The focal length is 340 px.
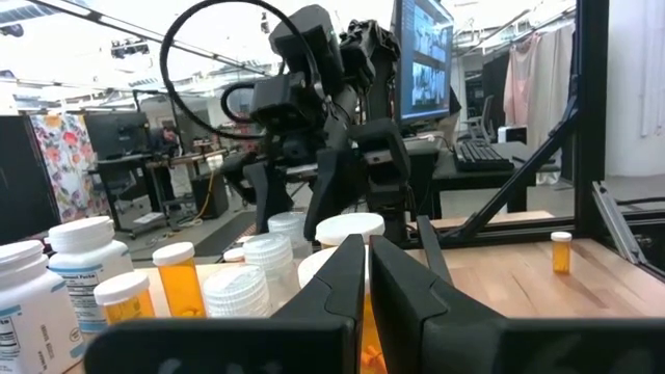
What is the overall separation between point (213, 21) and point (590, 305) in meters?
5.355

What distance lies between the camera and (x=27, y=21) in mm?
4017

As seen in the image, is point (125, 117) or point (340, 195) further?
point (125, 117)

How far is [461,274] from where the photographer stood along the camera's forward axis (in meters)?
0.552

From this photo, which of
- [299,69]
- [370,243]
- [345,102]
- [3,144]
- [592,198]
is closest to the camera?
[370,243]

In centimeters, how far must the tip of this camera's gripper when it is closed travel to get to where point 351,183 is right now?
19.4

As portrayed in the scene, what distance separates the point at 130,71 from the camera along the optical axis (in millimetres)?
4693

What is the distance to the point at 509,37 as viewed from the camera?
4.206 m

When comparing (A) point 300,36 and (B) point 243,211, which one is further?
(B) point 243,211

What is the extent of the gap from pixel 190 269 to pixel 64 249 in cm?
9.5

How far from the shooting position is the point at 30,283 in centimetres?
20.1

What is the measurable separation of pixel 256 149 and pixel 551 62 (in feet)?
13.316

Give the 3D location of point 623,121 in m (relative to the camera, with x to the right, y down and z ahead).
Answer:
(2.938, -0.706, 3.391)

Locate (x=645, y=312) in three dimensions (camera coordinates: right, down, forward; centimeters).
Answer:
(37.6, 14.8, 40.4)

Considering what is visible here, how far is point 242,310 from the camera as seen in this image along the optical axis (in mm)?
170

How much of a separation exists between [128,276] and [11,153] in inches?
183.96

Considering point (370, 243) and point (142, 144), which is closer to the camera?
point (370, 243)

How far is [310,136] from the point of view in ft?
1.034

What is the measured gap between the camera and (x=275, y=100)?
28.3 cm

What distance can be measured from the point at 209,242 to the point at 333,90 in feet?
10.757

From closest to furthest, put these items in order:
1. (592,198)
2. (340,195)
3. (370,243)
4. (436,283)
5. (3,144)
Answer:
1. (436,283)
2. (370,243)
3. (340,195)
4. (592,198)
5. (3,144)

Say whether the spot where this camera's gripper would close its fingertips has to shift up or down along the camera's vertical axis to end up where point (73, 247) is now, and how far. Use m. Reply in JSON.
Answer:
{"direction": "down", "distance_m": 0.023}

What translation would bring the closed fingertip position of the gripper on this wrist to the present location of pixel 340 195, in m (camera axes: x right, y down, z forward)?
(-0.006, -0.014, 0.183)

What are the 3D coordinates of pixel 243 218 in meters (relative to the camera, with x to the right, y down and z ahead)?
(-1.094, 0.338, 3.998)

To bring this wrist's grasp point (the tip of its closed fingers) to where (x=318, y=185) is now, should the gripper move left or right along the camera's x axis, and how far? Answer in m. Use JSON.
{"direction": "left", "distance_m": 0.024}

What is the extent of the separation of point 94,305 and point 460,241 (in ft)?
1.913

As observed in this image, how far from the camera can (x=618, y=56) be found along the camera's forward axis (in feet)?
10.918
